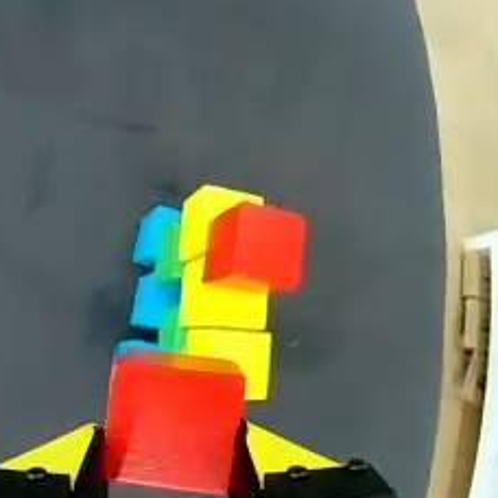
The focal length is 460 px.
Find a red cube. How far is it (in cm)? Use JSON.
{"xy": [173, 402], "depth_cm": 9.7}
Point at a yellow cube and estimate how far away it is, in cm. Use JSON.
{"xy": [206, 202], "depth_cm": 20.5}
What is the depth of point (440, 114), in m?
1.483
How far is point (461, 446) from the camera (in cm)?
127.7
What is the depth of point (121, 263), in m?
0.273
